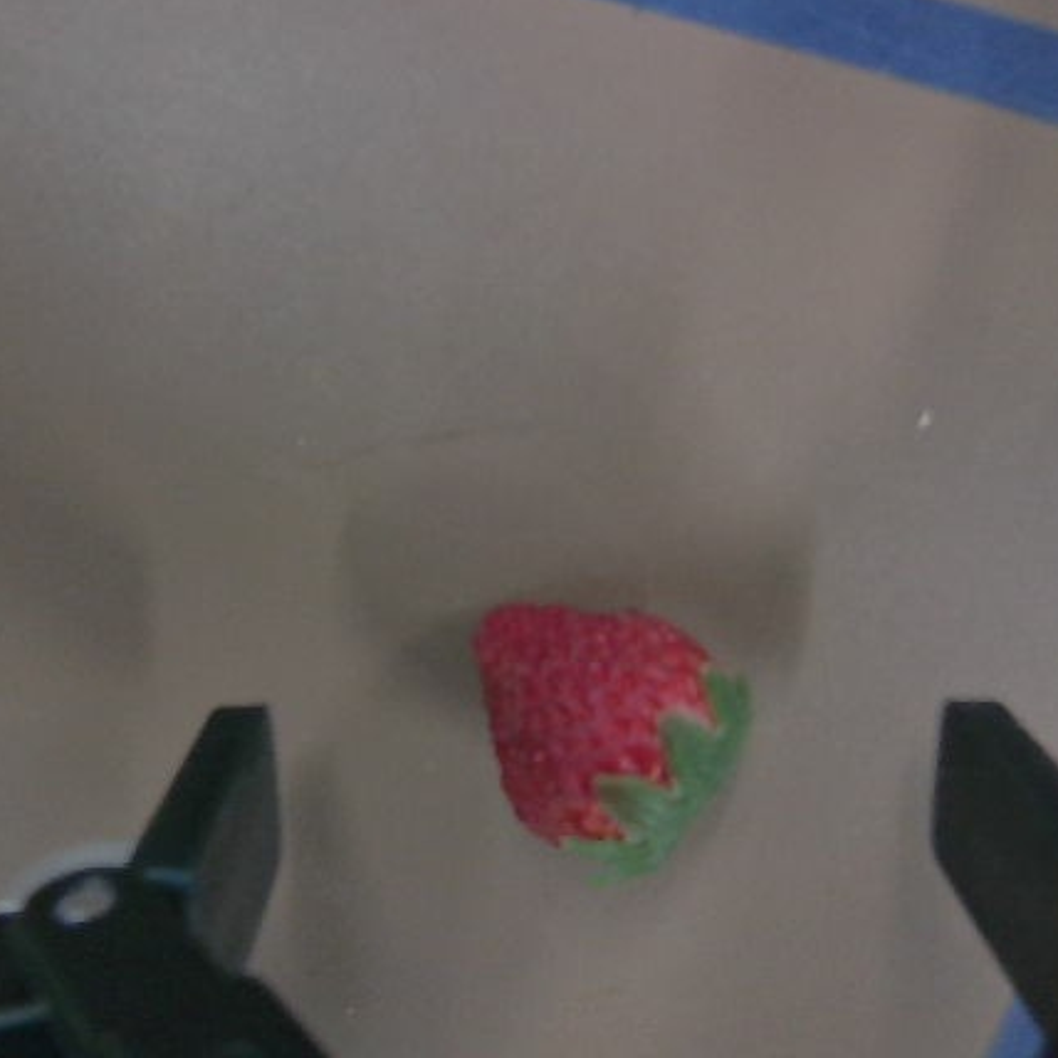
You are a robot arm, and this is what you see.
Is the strawberry more than 0.09 m in width? Answer yes or no. No.
Checking: how far is the strawberry from my camera right now? Give it in m. Digits only. 0.141
